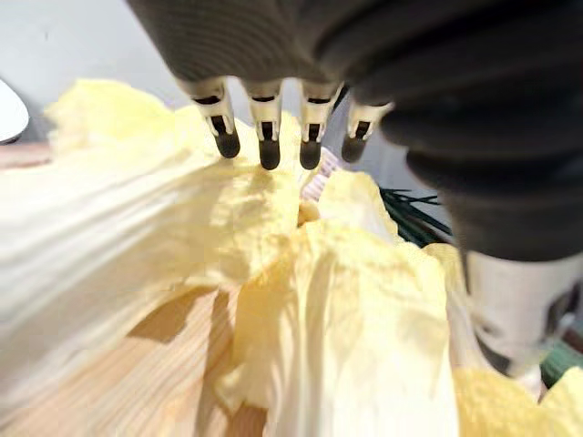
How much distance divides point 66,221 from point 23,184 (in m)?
0.023

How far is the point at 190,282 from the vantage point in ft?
0.449

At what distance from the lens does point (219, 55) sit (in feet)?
0.244

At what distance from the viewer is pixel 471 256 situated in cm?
7.3

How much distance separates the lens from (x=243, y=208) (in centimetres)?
14.6

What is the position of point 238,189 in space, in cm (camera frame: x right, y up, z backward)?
(-3.3, 2.0, -14.9)

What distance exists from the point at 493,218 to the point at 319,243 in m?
0.112

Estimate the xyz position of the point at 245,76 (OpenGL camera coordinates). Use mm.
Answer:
(-16, 45, -82)

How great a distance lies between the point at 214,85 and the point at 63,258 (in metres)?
0.085

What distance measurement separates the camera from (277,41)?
0.218 ft

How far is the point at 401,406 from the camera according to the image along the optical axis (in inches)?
5.04

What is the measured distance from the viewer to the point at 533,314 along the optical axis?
0.074 meters

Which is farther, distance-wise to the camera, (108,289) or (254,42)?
(108,289)

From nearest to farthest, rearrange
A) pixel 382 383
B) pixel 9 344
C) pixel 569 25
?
pixel 569 25 → pixel 9 344 → pixel 382 383

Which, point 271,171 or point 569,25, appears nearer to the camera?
point 569,25

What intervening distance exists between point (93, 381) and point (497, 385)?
8.77 inches

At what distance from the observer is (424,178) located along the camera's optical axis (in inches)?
2.61

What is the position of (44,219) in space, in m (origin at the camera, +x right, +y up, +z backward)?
(-0.096, 0.003, -0.104)

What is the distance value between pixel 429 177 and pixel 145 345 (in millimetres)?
130

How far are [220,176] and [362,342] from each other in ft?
0.371

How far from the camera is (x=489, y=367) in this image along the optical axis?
0.602ft

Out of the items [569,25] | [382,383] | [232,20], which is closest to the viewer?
[569,25]
